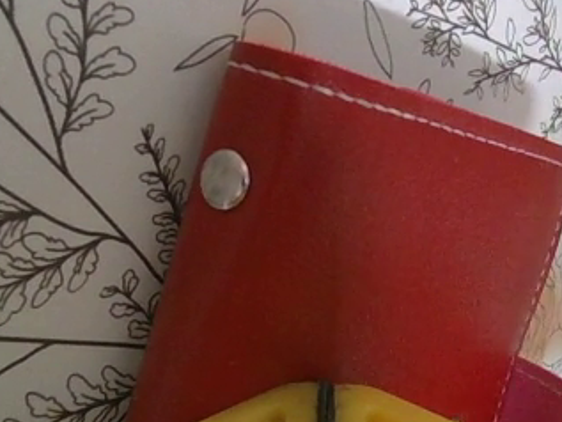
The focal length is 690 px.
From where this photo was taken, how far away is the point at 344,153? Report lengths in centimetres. 8.5 cm
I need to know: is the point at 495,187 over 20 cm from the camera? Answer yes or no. no
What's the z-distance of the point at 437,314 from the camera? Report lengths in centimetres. 10.5 cm
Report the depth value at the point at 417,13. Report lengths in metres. 0.108 m
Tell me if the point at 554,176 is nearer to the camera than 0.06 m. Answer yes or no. no
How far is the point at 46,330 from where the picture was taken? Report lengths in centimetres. 8.2 cm
